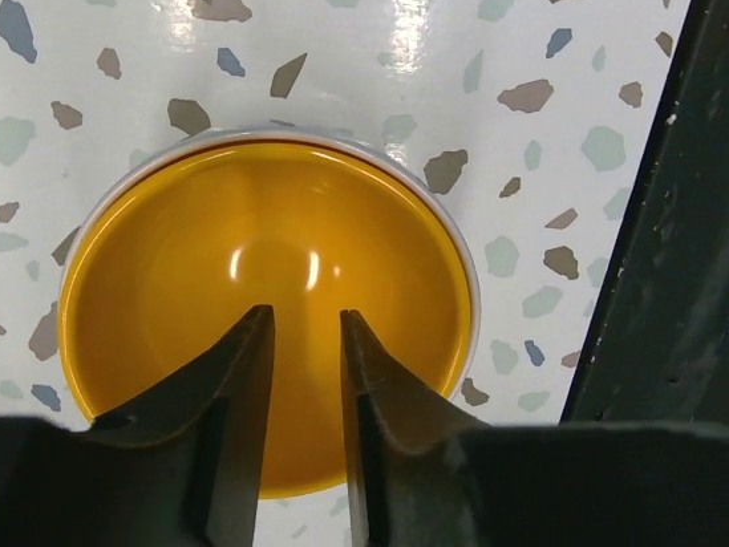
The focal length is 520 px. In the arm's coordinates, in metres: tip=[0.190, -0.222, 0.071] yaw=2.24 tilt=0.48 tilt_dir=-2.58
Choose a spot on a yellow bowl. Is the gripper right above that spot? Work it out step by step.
Yellow bowl: at (298, 227)
Going straight down, the gripper lands at: (304, 264)
Offset right in the image ≈ -0.002 m
Offset up in the image ≈ 0.014 m
Image right, in the arm's axes = (cos(yaw), sin(yaw)) = (cos(2.24), sin(2.24)) = (-0.620, 0.784)
Image up, in the arm's axes = (-sin(yaw), cos(yaw)) = (-0.784, -0.620)
Move = offset right · image right + offset up · image up = -0.002 · (-0.620, 0.784) + 0.014 · (-0.784, -0.620) = (-0.010, -0.010) m
Target = tip + move = (0.190, -0.222) + (-0.010, -0.010) = (0.180, -0.232) m
Length of the move = √((-0.010)² + (-0.010)²) = 0.014 m
Lined up (within 0.02 m)? 0.014 < 0.02, so yes
